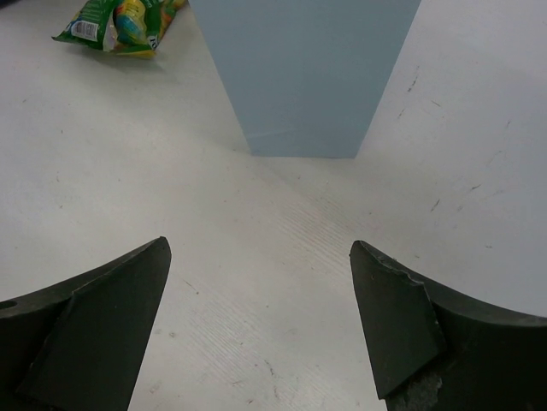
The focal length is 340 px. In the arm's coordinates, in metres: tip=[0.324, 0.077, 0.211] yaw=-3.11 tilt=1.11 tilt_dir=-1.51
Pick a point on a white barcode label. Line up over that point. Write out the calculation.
White barcode label: at (86, 30)
Where the gripper would land: (281, 269)
Error right in the picture ≈ -0.216 m
Error up in the picture ≈ 0.260 m
Picture right, in the arm's axes = (cos(yaw), sin(yaw)) = (cos(-3.11), sin(-3.11)) = (-1.000, -0.032)
Picture up, in the arm's axes = (-sin(yaw), cos(yaw)) = (0.032, -1.000)
Move = error right * picture right + error up * picture up = -0.216 * (-1.000, -0.032) + 0.260 * (0.032, -1.000) = (0.224, -0.253) m
Target = tip + move = (0.324, 0.077) + (0.224, -0.253) = (0.548, -0.176) m
Distance to move = sqrt(0.224^2 + (-0.253)^2) = 0.338 m
Already lined up (within 0.02 m)? 0.338 >= 0.02, so no
